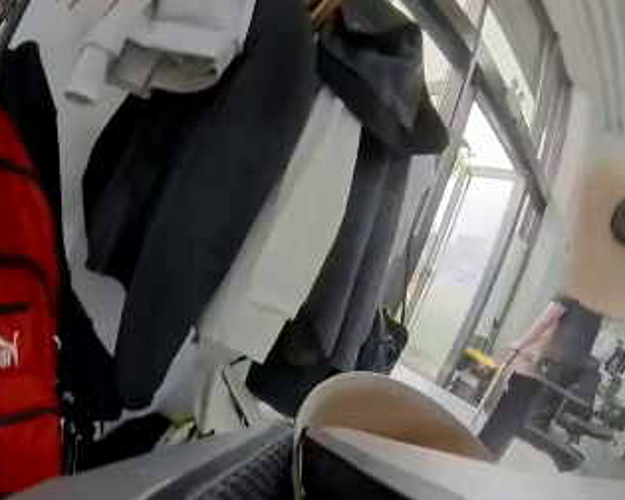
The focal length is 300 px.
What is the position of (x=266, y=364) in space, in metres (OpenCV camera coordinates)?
(-0.127, 0.320, 0.793)

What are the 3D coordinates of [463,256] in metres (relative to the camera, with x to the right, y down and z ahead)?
(1.737, 0.058, 3.282)

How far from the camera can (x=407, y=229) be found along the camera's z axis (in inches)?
33.97

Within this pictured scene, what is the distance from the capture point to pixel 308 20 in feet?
1.45

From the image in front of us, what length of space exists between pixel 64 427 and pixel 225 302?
0.36m

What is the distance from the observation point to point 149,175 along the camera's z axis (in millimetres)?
465

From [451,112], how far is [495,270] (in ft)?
6.28

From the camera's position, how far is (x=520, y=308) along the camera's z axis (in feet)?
11.21

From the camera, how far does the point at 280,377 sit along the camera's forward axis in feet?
2.54

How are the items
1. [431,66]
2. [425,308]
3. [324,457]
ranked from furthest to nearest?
[425,308]
[431,66]
[324,457]

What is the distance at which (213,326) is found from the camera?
50.8cm

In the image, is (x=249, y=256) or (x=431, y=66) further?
(x=431, y=66)

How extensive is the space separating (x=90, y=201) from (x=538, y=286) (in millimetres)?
4400

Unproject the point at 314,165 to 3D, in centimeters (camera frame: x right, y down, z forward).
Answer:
(0.4, -13.1, 45.8)

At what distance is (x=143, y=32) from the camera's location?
0.36 meters

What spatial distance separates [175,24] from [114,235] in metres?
0.36

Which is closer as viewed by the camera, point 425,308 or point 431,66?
point 431,66

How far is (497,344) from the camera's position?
350.2 centimetres

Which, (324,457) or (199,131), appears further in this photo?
(199,131)

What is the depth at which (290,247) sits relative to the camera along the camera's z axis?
454 millimetres

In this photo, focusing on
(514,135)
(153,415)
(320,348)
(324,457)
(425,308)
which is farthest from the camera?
(425,308)

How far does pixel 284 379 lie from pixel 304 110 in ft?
2.17

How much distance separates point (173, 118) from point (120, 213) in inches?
7.55
